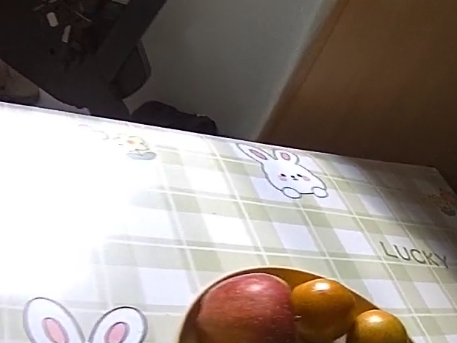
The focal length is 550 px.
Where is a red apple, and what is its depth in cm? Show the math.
Location: (246, 325)
Opposite edges: (198, 333), (295, 321)
Size in pixels = sqrt((295 - 198)**2 + (333 - 321)**2) = 98 px
Physical size ~ 5.4 cm
Distance from the camera = focal length * physical size / size in pixels = 550 * 5.4 / 98 = 30.3 cm
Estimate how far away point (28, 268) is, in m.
0.328
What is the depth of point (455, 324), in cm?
47.0
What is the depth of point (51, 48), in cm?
104.2
